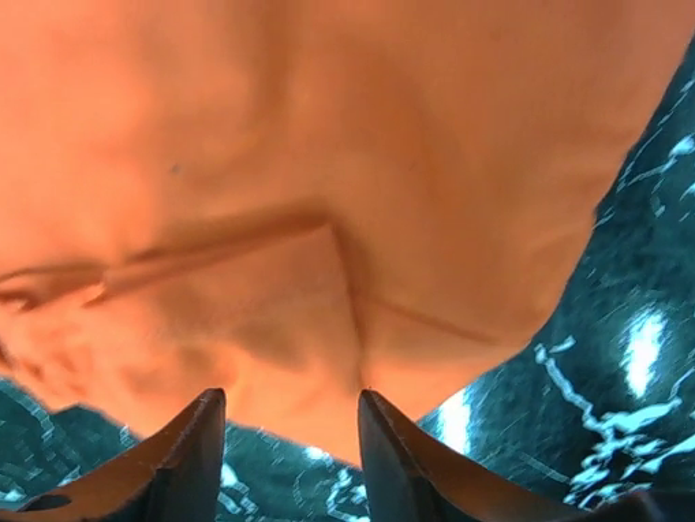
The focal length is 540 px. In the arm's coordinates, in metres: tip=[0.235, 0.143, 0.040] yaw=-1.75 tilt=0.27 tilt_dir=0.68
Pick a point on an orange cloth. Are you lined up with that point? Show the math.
Orange cloth: at (129, 205)
Spot straight below the gripper: (296, 379)
Error right in the picture ≈ -0.050 m
Error up in the picture ≈ 0.043 m
Picture right, in the arm's axes = (cos(yaw), sin(yaw)) = (cos(-1.75), sin(-1.75)) = (-0.178, -0.984)
Picture up, in the arm's axes = (-sin(yaw), cos(yaw)) = (0.984, -0.178)
Move = error right * picture right + error up * picture up = -0.050 * (-0.178, -0.984) + 0.043 * (0.984, -0.178) = (0.051, 0.042) m
New position = tip + move = (0.235, 0.143) + (0.051, 0.042) = (0.286, 0.185) m
Length of the move = sqrt(0.051^2 + 0.042^2) = 0.066 m
Lined up (within 0.02 m)? 0.066 >= 0.02, so no
